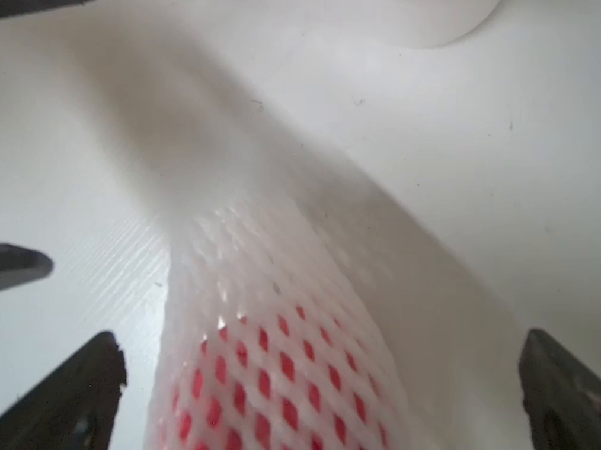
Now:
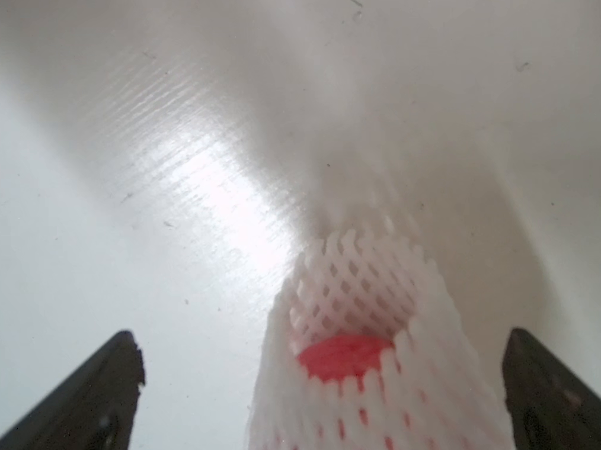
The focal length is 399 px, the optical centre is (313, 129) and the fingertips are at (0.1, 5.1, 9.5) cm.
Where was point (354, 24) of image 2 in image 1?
[254, 111]
